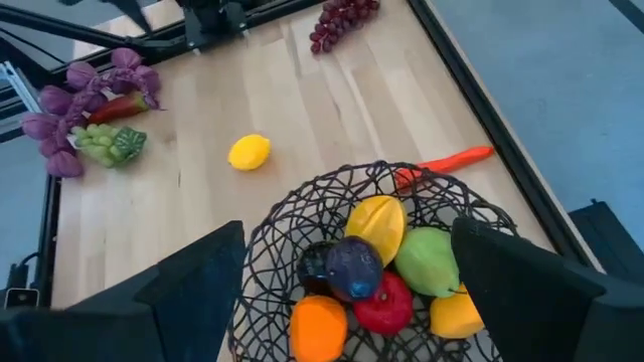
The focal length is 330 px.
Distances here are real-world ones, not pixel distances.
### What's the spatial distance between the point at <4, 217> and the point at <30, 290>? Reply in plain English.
Roughly 0.208 m.

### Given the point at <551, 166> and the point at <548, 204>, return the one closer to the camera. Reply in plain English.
The point at <548, 204> is in front.

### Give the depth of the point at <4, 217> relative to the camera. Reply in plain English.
I'd say 0.592 m.

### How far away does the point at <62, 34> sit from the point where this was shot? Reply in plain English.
Looks like 0.570 m.

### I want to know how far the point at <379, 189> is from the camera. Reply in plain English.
Close to 0.463 m.

